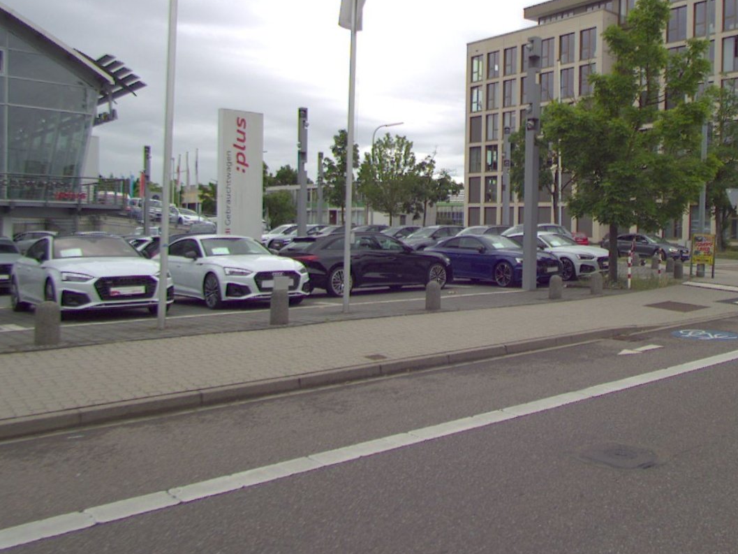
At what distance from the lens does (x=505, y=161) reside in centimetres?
3150

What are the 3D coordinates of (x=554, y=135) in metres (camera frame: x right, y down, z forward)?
(4.37, -3.19, 15.79)

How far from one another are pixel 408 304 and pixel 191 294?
4.27 m

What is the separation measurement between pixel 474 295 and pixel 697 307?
4.53m

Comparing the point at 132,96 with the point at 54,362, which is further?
the point at 132,96

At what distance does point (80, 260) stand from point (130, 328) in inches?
93.9

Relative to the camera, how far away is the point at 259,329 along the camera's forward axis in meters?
9.55

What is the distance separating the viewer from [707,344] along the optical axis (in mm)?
9140

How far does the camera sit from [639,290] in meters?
15.4

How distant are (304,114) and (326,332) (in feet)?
55.9

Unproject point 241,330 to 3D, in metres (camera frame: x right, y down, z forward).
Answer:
(-1.67, 0.67, 9.50)

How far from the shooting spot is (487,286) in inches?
719

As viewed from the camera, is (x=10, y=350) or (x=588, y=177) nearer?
(x=10, y=350)

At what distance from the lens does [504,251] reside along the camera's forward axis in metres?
18.1

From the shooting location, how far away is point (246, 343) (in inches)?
339

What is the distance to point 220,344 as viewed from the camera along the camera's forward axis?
27.8 feet

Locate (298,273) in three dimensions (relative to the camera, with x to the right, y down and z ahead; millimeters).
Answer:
(-1299, -72, 13238)

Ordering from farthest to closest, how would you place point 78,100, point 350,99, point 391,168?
point 391,168 → point 78,100 → point 350,99

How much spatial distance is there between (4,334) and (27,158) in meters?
28.5

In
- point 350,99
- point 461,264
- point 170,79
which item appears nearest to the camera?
point 170,79

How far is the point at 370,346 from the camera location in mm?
8546

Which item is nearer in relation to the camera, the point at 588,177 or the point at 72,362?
the point at 72,362

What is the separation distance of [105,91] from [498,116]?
56.8 m
